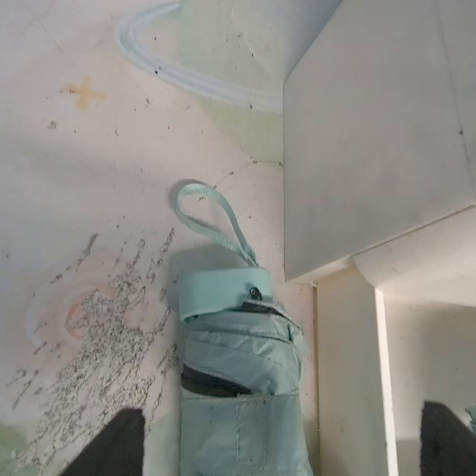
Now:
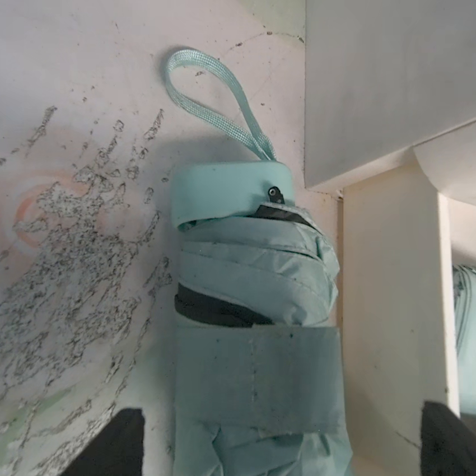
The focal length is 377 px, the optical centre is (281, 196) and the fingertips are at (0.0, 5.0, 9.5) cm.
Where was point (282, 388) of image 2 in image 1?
[258, 443]
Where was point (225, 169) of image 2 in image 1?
[218, 275]
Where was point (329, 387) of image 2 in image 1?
[291, 441]
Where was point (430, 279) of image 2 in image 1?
[373, 355]
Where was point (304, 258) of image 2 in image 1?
[277, 342]
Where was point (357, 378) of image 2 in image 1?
[329, 441]
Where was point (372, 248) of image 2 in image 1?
[336, 330]
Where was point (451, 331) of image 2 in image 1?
[388, 397]
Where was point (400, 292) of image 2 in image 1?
[355, 366]
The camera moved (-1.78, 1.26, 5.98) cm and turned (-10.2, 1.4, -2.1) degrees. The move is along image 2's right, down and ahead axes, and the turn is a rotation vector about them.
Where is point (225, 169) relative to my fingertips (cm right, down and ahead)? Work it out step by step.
In image 1: (218, 275)
Lens distortion: small, but non-square pixels can throw off triangulation
Depth by eye ≈ 15.8 cm
Right of the camera = (x - centre x) · depth / focal length = (225 - 281) · 15.8 / 377 = -2.3 cm
Down from the camera = (y - centre y) · depth / focal length = (169 - 196) · 15.8 / 377 = -1.1 cm
Offset = (right, down, depth) - fingertips = (-2.3, -1.1, 15.8) - (0.0, 5.0, 9.5) = (-2.3, -6.1, 6.3) cm
Between the fingers? no
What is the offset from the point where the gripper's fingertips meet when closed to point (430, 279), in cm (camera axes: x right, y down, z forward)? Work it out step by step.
In image 1: (373, 355)
Lens distortion: small
Corrected for the turn = (373, 355) rotated by (10.2, -1.4, 2.1) degrees = (354, 283)
Parallax in x = 354 - 430 = -76 px
Pixels from centre = 354 - 281 = 73 px
Depth = (focal length · move right - pixels from centre · move ahead) / parallax = (377 · (-1.78) - 73 · 5.98) / (-76) = (-671.06 - 436.54) / (-76) = -1107.6 / (-76) = 14.6 cm
Right of the camera ≈ 5.8 cm
Down from the camera ≈ 3.0 cm
Offset = (right, down, depth) - fingertips = (5.8, 3.0, 14.6) - (0.0, 5.0, 9.5) = (5.8, -2.0, 5.1) cm
Between the fingers? no
